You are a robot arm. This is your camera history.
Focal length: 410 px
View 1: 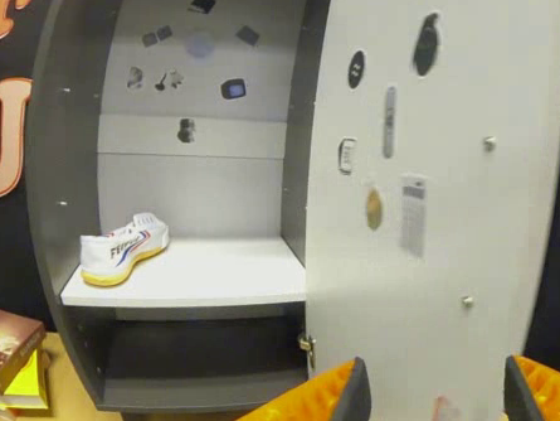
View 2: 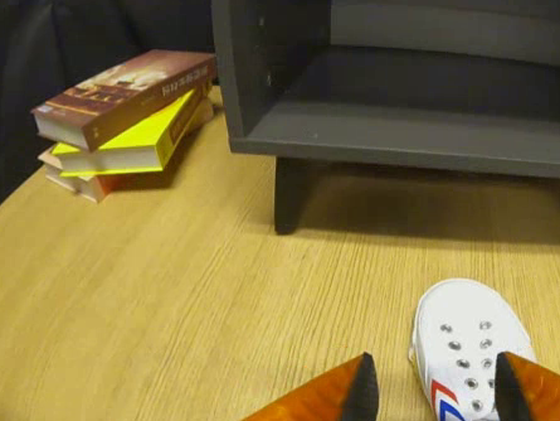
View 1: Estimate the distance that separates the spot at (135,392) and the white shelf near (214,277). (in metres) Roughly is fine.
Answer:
approximately 0.25 meters
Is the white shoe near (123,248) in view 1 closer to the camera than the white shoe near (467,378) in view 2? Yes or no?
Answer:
no
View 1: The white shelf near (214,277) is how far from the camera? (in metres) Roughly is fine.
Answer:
approximately 0.56 meters
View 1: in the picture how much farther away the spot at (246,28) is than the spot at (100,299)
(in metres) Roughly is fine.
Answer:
approximately 0.24 meters
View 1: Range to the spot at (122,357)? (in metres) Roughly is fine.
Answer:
approximately 0.62 meters
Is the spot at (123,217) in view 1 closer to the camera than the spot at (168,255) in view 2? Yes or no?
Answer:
no
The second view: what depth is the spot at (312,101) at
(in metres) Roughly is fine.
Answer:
approximately 0.37 meters
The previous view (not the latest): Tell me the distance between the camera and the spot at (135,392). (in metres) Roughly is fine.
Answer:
approximately 0.53 meters
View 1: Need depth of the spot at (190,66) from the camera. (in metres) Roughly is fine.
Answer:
approximately 0.70 meters
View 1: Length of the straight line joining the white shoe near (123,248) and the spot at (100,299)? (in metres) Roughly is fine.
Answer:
approximately 0.09 meters
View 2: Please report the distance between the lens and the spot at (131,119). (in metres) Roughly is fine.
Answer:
approximately 0.47 meters
